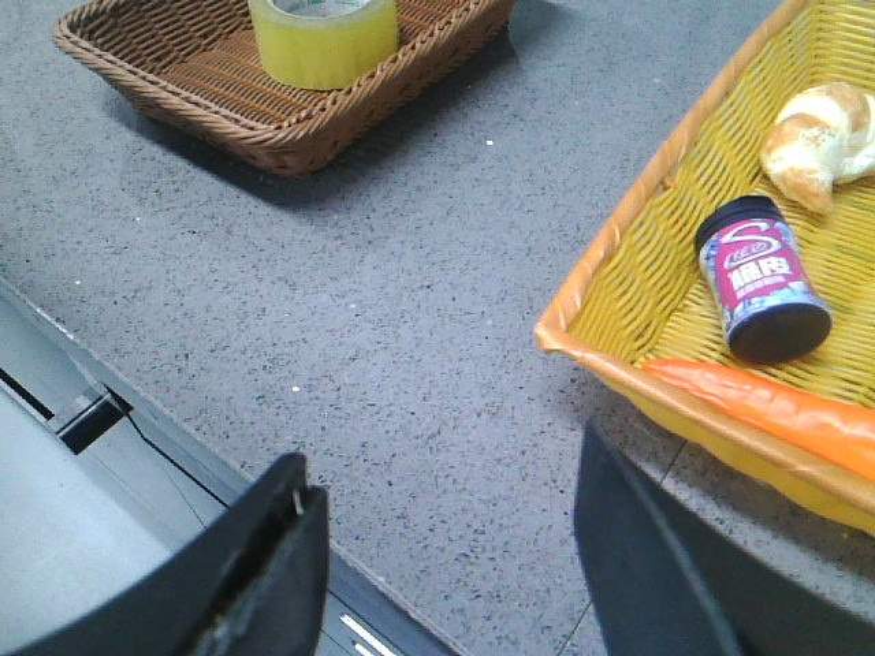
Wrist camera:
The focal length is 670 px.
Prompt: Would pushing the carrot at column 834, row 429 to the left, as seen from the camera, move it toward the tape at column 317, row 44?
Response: Yes

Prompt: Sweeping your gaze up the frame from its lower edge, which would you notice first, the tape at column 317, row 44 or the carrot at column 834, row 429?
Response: The carrot

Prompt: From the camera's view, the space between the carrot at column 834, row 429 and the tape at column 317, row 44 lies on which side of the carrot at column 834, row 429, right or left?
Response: Left

